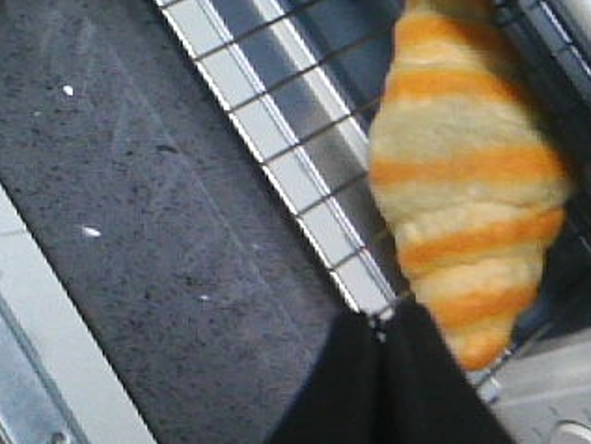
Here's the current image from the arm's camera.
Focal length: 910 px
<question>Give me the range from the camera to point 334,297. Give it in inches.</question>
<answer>~15.9 in</answer>
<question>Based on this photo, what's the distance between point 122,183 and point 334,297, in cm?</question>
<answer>~10.3 cm</answer>
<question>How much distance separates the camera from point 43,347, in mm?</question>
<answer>~335 mm</answer>
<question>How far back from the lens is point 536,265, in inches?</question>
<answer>~12.4 in</answer>
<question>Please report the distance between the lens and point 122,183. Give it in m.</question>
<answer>~0.389 m</answer>
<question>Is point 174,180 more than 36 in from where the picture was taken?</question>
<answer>no</answer>
